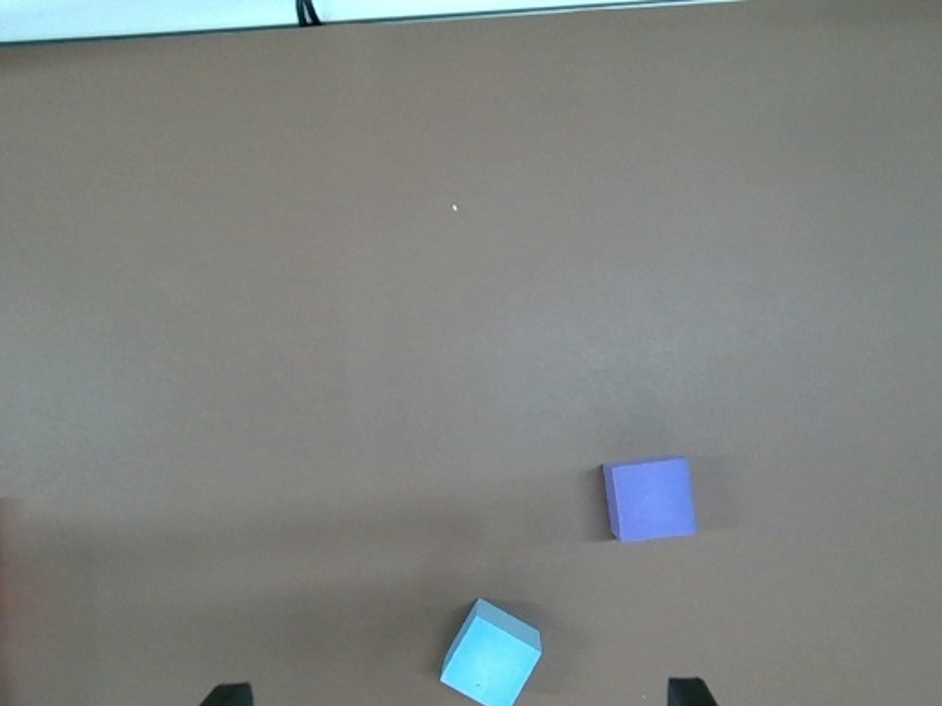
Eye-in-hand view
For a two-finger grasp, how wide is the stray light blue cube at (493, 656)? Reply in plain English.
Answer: 6.4 cm or so.
